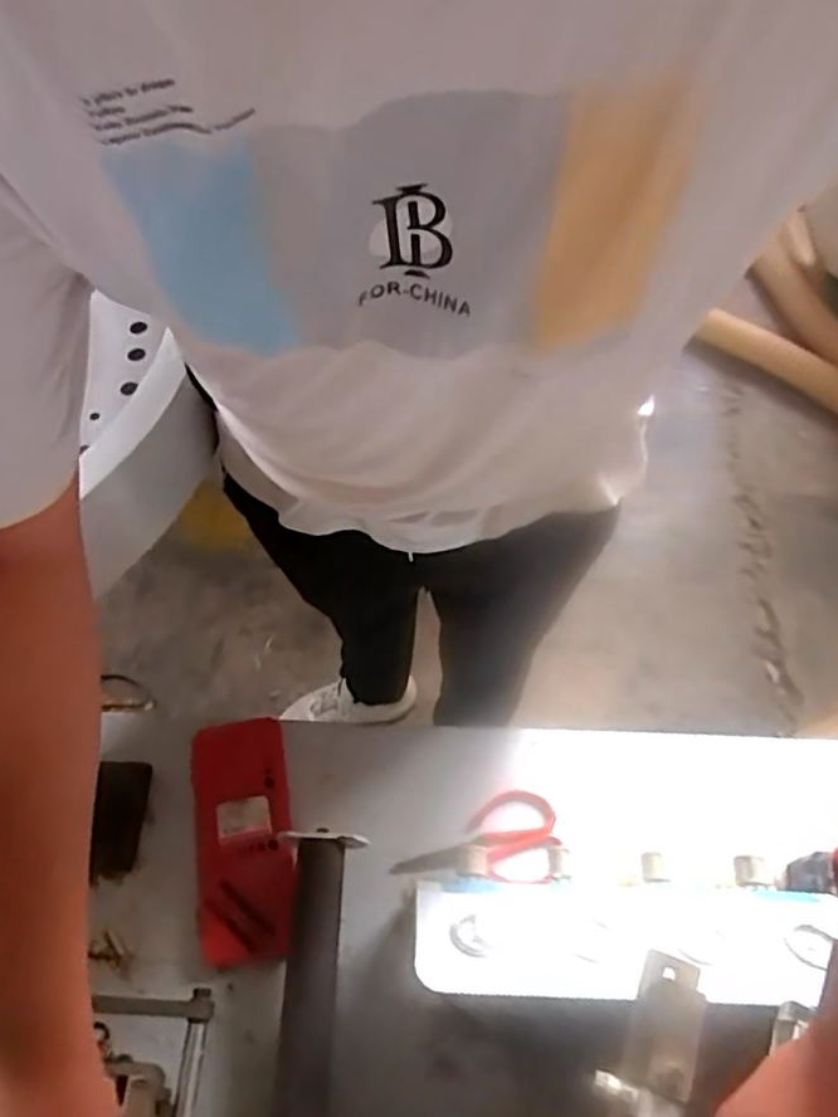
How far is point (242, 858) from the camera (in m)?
0.792
